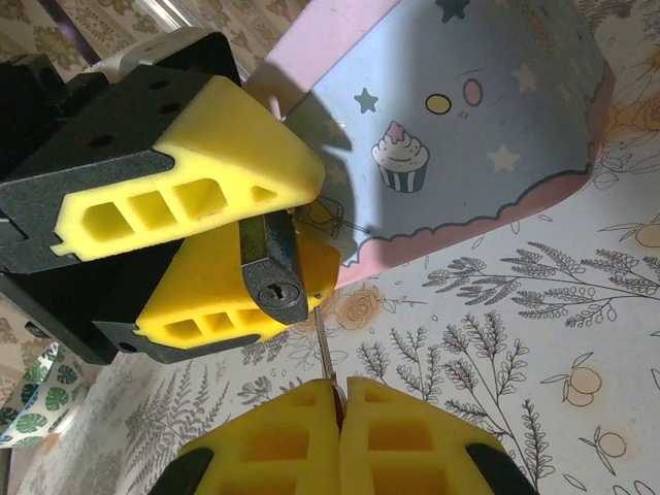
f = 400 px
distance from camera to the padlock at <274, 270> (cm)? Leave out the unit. 9.6
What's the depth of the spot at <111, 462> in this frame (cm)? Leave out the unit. 32.5
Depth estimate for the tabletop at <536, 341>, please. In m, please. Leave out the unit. 0.152
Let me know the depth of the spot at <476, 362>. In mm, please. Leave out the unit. 164
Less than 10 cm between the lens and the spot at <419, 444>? Yes
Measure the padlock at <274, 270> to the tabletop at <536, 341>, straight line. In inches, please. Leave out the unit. 4.4
